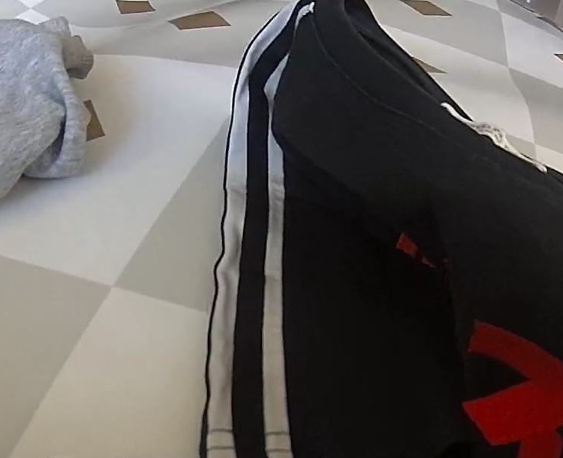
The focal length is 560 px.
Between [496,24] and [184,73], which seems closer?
[184,73]

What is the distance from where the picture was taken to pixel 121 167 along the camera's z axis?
0.862ft

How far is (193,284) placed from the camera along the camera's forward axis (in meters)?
0.21

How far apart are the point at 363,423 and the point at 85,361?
0.313 feet

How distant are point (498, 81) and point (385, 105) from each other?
284 mm

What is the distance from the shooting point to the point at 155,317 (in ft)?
0.64

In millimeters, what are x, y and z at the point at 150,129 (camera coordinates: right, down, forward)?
(-68, -54, 290)

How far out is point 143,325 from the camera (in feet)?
0.63

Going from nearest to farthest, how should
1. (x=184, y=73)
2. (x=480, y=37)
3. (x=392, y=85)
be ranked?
(x=392, y=85) → (x=184, y=73) → (x=480, y=37)

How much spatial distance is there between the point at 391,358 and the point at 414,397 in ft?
0.05

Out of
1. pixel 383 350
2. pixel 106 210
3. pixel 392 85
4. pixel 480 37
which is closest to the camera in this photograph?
pixel 383 350

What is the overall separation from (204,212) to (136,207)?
3.0 cm

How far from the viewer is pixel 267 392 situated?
163mm

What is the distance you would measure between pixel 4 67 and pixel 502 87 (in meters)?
0.34

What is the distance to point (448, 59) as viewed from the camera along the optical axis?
442 mm

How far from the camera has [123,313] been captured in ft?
0.64

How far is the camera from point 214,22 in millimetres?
432

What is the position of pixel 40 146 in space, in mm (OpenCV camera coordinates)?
(-103, -39, 227)

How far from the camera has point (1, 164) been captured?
21.4 cm

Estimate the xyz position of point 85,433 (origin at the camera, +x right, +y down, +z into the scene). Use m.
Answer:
(-0.061, 0.062, 0.158)

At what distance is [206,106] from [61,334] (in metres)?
0.17

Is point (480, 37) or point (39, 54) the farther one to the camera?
point (480, 37)

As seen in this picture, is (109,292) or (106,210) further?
(106,210)
